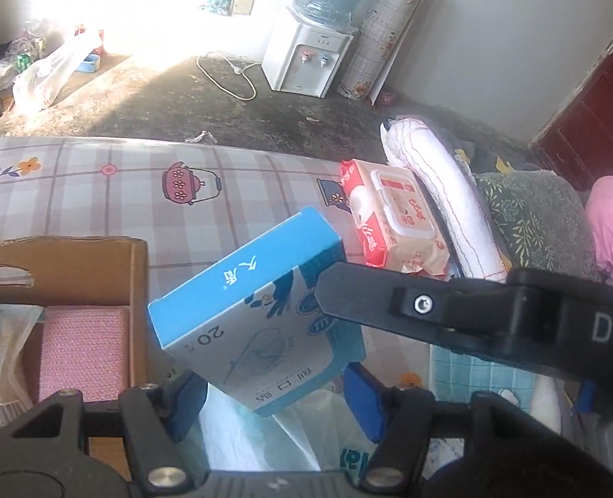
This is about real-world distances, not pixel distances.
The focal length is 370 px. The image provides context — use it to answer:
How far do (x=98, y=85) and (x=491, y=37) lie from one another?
6.489ft

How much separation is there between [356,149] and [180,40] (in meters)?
0.94

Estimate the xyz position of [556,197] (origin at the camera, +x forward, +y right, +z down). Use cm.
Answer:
(64.0, 52.7, -12.0)

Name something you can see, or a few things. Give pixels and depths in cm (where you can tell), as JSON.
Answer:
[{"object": "bed", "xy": [100, 184], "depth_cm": 39.6}, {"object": "open cardboard box", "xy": [11, 257], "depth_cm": 21.6}, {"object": "blue box", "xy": [253, 321]}, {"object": "white plastic bag", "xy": [253, 435]}, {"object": "white rolled towel", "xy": [445, 193], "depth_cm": 50.2}]

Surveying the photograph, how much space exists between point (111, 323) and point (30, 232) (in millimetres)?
172

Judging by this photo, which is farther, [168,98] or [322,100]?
[322,100]

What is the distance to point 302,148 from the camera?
1345mm

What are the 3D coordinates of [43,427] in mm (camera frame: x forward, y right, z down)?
(66, -66, 43)

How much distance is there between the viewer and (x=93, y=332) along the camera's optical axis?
0.873ft

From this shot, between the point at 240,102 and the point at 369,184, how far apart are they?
1.10 m

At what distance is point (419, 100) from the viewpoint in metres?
1.95

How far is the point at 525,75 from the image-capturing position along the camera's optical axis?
73.99 inches

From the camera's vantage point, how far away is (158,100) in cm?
124.6

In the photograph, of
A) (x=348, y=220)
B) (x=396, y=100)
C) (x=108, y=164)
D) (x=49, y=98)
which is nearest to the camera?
(x=108, y=164)

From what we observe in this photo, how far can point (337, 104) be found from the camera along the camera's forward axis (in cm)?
163.9

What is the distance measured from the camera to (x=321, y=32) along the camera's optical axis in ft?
4.33

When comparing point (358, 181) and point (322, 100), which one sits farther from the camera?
point (322, 100)

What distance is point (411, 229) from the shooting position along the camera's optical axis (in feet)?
1.49
